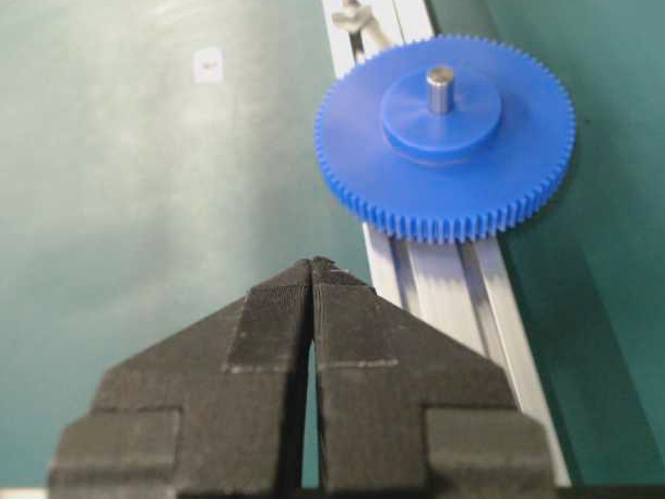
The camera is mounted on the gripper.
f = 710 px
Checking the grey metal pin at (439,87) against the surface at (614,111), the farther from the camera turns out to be the surface at (614,111).
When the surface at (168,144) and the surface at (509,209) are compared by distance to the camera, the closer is the surface at (509,209).
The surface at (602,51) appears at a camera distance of 410 mm.
